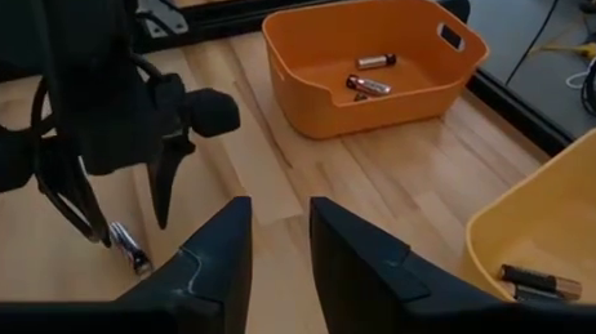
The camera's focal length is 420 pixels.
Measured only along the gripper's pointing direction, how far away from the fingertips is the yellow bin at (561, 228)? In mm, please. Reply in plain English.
The gripper's remaining advance to be level with the yellow bin at (561, 228) is 196 mm.

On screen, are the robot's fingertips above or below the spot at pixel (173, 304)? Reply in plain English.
The robot's fingertips appear above the spot at pixel (173, 304) in the image.

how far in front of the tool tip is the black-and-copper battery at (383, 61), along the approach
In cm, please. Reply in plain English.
The remaining forward travel before the fingers are even with the black-and-copper battery at (383, 61) is 42 cm.

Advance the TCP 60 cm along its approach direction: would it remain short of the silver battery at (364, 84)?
no

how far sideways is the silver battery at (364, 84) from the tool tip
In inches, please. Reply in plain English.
The TCP must translate sideways to align with the silver battery at (364, 84), by 5 in to the right.

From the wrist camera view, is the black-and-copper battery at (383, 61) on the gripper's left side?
no

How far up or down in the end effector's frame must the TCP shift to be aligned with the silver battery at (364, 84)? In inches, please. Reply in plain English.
For the arm to point straight at the silver battery at (364, 84), its up/down shift in the tool frame is 2 in down.

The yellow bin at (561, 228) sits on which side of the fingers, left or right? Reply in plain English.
To grasp the yellow bin at (561, 228), the jaws have to slide right.

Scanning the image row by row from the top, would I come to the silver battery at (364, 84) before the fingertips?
Yes.

